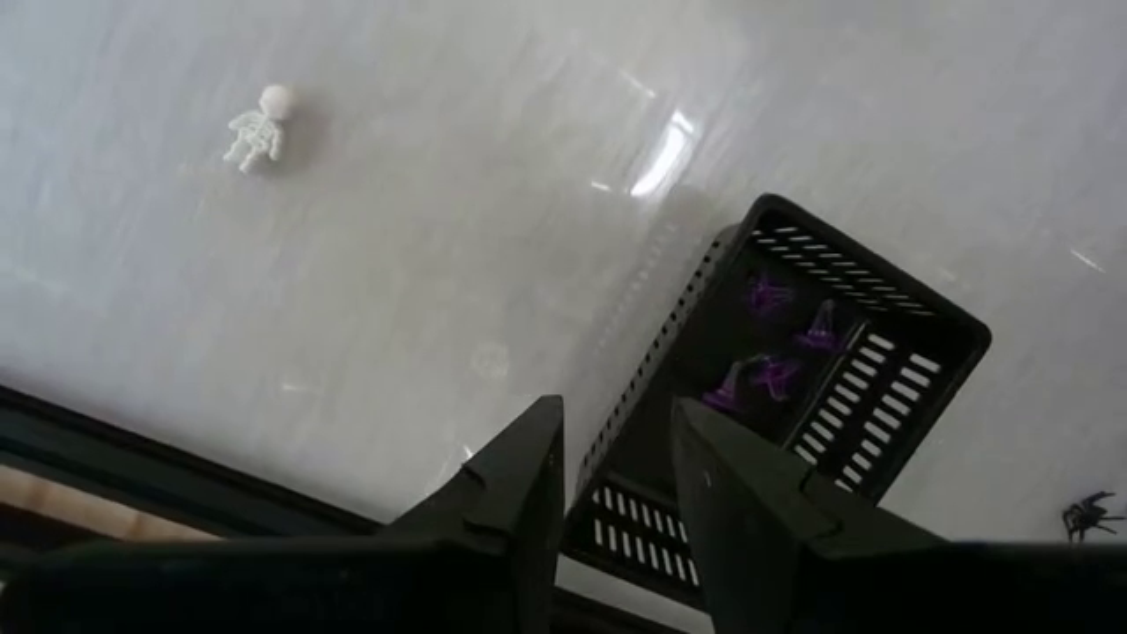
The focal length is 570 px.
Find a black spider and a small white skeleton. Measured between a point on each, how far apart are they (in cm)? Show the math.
Black spider: pixel (1085, 516), depth ≈ 30.9 cm
Small white skeleton: pixel (256, 125), depth ≈ 21.5 cm
Offset in the image plane ≈ 44.0 cm
Depth offset = 30.9 − 21.5 = 9.4 cm
Straight-line distance = √(offset in the image plane² + depth offset²) = √(44.0² + 9.4²) = 45.0 cm
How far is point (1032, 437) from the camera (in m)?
0.294
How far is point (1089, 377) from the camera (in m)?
0.287
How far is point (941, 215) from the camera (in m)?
0.258
